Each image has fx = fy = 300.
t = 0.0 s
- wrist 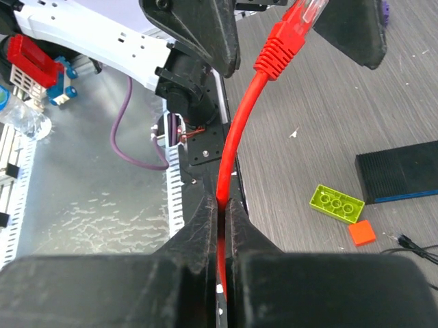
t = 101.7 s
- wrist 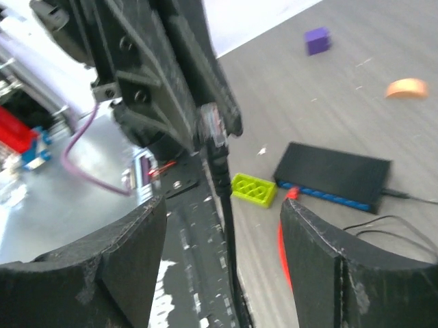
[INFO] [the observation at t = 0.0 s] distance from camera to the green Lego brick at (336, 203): 40.8 cm
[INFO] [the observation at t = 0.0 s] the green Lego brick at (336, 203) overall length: 6.7 cm
